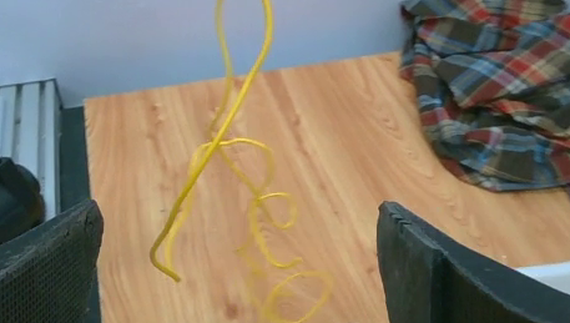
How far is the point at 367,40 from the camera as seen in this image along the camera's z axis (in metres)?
0.833

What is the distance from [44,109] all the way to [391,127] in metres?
0.443

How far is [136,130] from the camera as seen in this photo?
0.655 m

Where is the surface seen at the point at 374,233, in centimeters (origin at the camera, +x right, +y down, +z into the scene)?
(9.3, 7.5, 56.5)

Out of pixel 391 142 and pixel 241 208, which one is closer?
pixel 241 208

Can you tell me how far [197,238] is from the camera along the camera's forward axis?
1.795 ft

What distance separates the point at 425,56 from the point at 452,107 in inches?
3.96

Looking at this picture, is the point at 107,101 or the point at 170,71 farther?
the point at 170,71

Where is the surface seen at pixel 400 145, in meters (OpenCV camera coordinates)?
(0.141, -0.020, 0.661)

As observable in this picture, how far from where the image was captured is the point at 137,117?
67.0 cm

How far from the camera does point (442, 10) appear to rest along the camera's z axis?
0.770 m

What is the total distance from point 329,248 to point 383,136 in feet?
0.616

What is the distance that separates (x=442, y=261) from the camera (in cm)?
10.0

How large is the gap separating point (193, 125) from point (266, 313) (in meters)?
0.269

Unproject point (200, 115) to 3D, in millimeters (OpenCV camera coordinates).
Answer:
(-109, -59, 681)

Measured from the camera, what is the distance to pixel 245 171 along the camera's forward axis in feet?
2.021

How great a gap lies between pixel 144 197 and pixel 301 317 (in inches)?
8.50

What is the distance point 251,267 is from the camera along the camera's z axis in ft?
1.730

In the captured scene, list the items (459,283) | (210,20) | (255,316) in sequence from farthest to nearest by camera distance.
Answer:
(210,20)
(255,316)
(459,283)

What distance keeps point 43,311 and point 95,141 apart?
22.16 inches

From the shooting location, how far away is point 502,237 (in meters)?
0.572

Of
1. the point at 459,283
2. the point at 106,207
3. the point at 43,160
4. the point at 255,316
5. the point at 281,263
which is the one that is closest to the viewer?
the point at 459,283

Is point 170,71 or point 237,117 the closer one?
point 237,117
